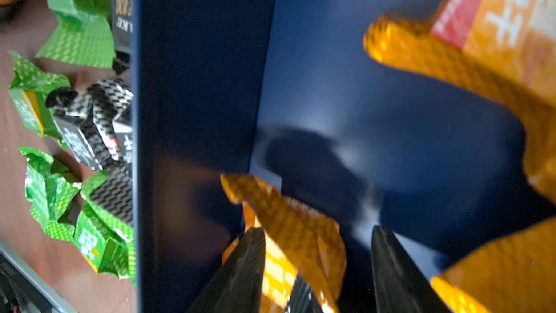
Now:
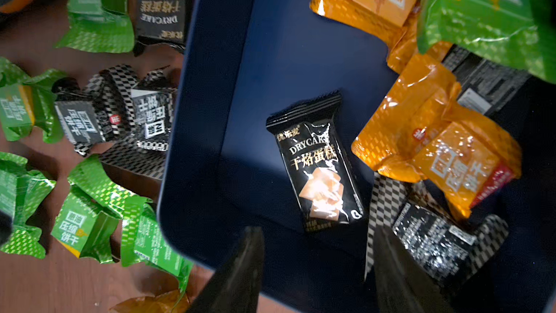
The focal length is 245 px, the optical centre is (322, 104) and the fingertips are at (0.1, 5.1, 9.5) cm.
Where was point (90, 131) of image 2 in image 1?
[87, 156]
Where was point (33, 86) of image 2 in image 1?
[37, 92]
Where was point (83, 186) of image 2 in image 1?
[93, 207]
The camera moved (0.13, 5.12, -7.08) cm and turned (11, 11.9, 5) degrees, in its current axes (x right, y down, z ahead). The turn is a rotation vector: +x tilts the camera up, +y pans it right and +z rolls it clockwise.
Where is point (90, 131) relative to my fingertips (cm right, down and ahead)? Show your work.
Match in image 1: (87, 156)
Lens distortion: small
Without the rotation = (87, 156) rotated by (-11, -11.9, -5) degrees = (-57, 264)
Shift in x = -57 - 90 = -147 px
Pixels from centre = -57 - 322 = -379 px
Depth = (focal length * move right - pixels from centre * move ahead) / shift = (245 * 0.13 - (-379) * (-7.08)) / (-147) = (31.85 - 2683.32) / (-147) = -2651.47 / (-147) = 18.0 cm
Right of the camera = (x - centre x) * depth / focal length = (90 - 322) * 18.0 / 245 = -17.0 cm
Down from the camera = (y - centre y) * depth / focal length = (131 - 104) * 18.0 / 245 = 2.0 cm
From the fingertips = (right, down, depth) - fingertips = (-17.0, 2.0, 18.0) - (0.1, 5.1, 9.5) = (-17.1, -3.1, 8.5) cm
Would the fingertips close on that exact spot? no
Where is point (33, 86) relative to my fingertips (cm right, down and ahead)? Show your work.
Match in image 1: (37, 92)
Lens distortion: small
Without the rotation = (37, 92) rotated by (-11, -11.9, -5) degrees = (-132, 181)
Shift in x = -132 - 33 = -165 px
Pixels from centre = -132 - 322 = -454 px
Depth = (focal length * move right - pixels from centre * move ahead) / shift = (245 * 0.13 - (-454) * (-7.08)) / (-165) = (31.85 - 3214.32) / (-165) = -3182.47 / (-165) = 19.3 cm
Right of the camera = (x - centre x) * depth / focal length = (33 - 322) * 19.3 / 245 = -22.8 cm
Down from the camera = (y - centre y) * depth / focal length = (86 - 104) * 19.3 / 245 = -1.4 cm
From the fingertips = (right, down, depth) - fingertips = (-22.8, -1.4, 19.3) - (0.1, 5.1, 9.5) = (-22.9, -6.5, 9.8) cm
Would the fingertips close on that exact spot? no
